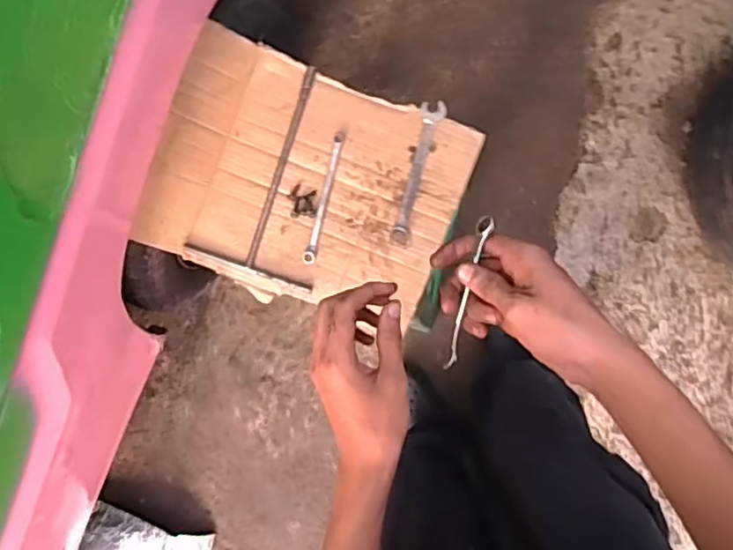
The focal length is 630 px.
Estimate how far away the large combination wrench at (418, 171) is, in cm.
88.1
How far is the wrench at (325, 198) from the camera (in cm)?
89.6
